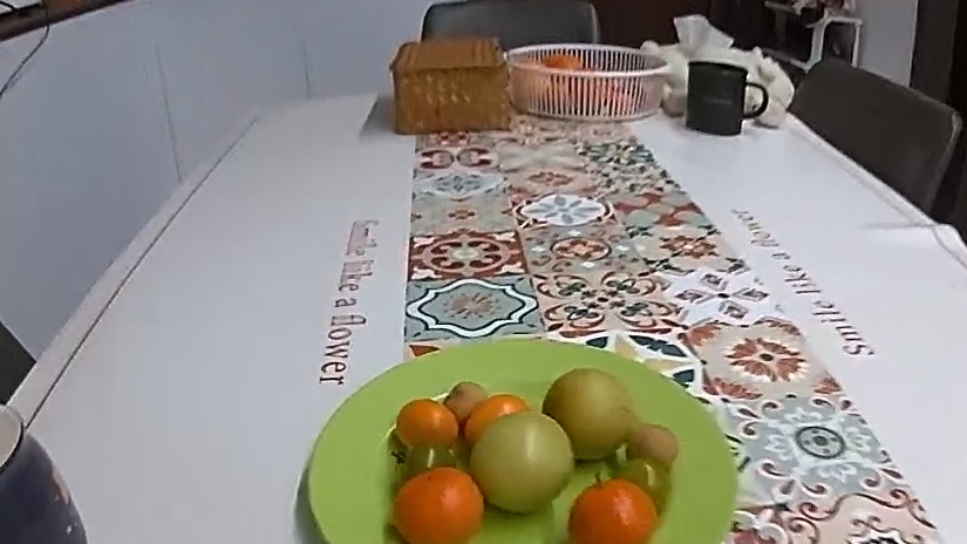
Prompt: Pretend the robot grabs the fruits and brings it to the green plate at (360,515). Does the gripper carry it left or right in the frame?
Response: left

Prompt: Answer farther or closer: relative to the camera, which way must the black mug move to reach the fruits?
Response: closer

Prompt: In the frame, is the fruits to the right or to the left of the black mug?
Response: left

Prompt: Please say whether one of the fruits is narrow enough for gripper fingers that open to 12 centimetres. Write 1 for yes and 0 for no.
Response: 1

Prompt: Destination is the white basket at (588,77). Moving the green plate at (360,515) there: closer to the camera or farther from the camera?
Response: farther

